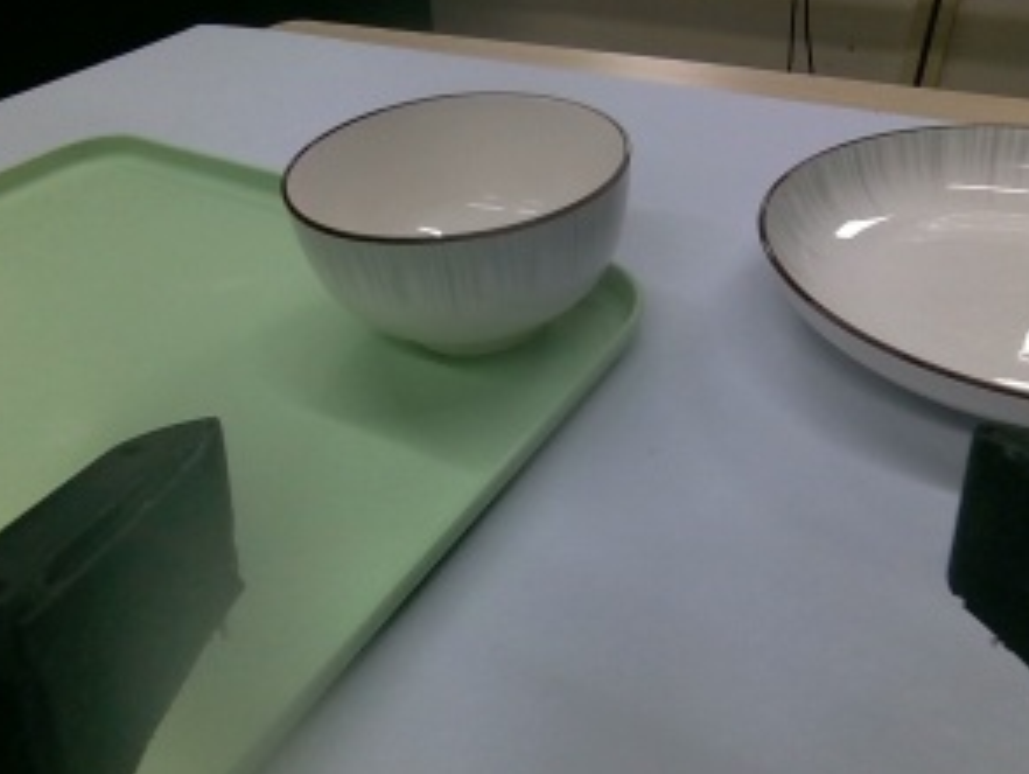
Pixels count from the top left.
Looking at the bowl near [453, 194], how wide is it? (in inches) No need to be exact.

About 4 in, judging by the image.

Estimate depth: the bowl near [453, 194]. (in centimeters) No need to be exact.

Somewhere near 30 cm.

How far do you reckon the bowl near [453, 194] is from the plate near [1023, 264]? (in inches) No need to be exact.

It's about 9 in.

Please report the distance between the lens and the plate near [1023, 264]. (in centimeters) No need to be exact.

Approximately 28 cm.

